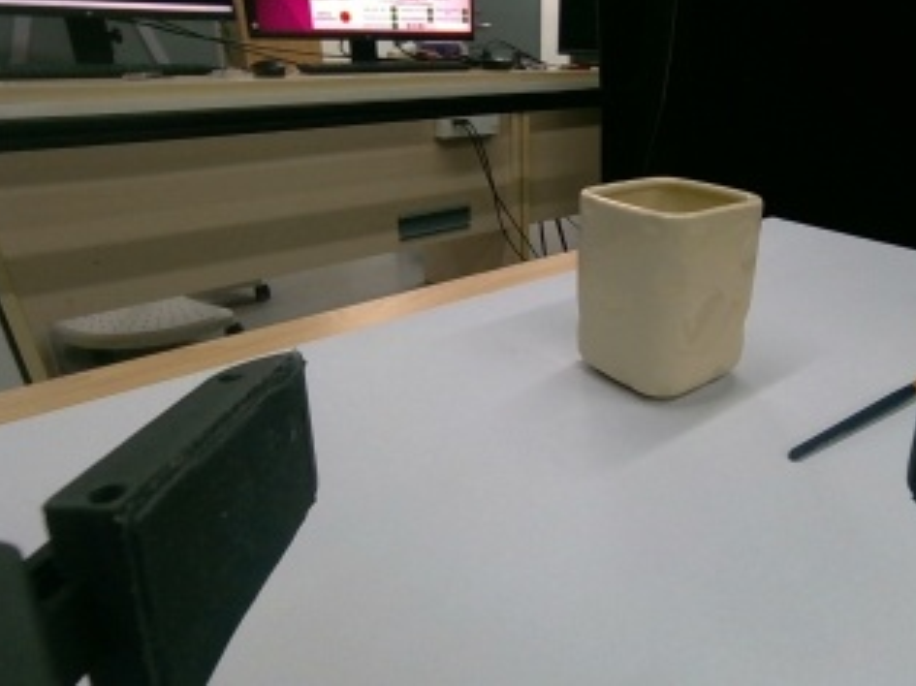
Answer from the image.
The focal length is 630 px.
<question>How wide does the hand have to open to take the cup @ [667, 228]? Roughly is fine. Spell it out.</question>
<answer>four inches</answer>
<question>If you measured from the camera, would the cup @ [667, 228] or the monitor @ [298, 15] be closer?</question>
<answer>the cup</answer>
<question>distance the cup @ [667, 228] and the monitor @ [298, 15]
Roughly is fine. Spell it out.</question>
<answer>sixty-four inches</answer>
